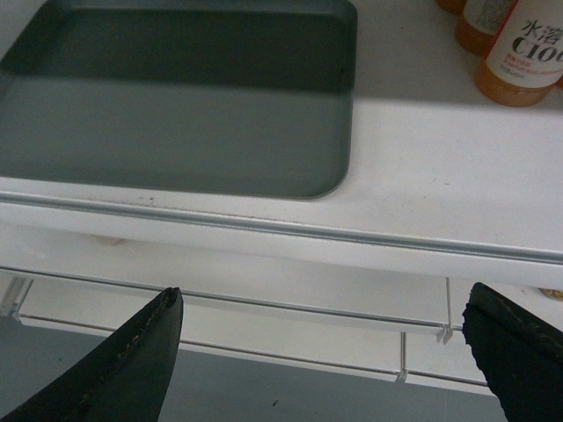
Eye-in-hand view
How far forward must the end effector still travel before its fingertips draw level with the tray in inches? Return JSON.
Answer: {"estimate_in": 10.2}
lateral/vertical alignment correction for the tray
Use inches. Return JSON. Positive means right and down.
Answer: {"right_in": -3.3, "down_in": -0.2}
